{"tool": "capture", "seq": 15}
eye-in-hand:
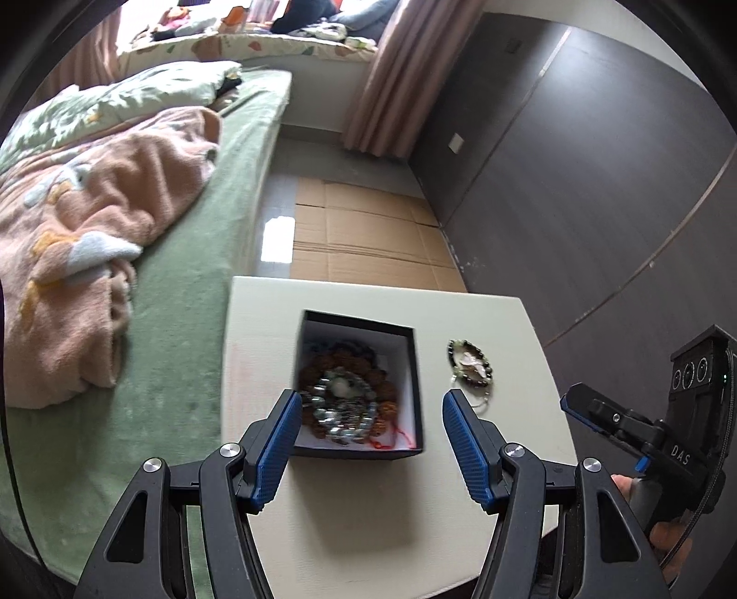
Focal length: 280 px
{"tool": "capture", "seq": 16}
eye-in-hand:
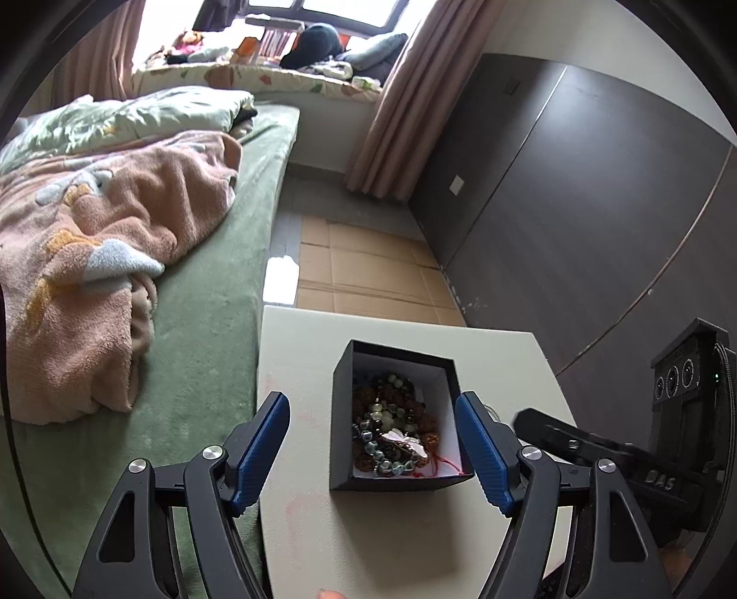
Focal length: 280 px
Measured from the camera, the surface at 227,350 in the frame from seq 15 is 0.25m away.
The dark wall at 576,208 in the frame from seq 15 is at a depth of 0.62m.
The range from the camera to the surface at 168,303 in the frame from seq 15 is 0.25m.
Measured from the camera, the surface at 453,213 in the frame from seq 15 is 1.21m away.
